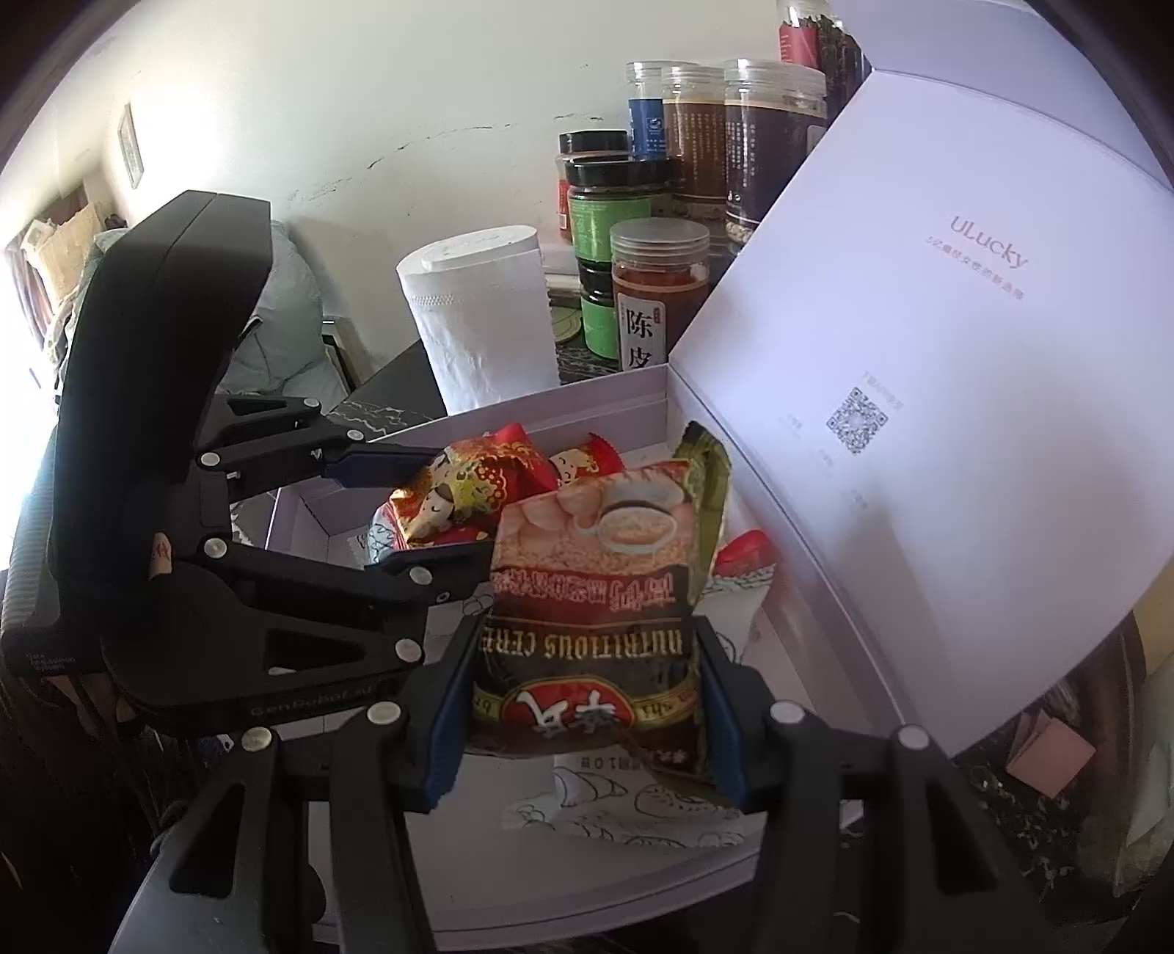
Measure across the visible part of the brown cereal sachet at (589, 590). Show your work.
True size ≈ 4.5 cm
Edges: (493, 582), (695, 599)
Size in the image = √((695 - 493)² + (599 - 582)²) = 203 px
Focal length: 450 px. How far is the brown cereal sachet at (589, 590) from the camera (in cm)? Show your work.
Depth = focal length · true size / size in the image = 450 · 4.5 / 203 = 10.0 cm
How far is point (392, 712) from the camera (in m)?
0.073
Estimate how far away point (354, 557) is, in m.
0.235
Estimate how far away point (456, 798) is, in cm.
15.3
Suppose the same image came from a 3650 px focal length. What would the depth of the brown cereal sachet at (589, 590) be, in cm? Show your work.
Depth = focal length · true size / size in the image = 3650 · 4.5 / 203 = 80.9 cm
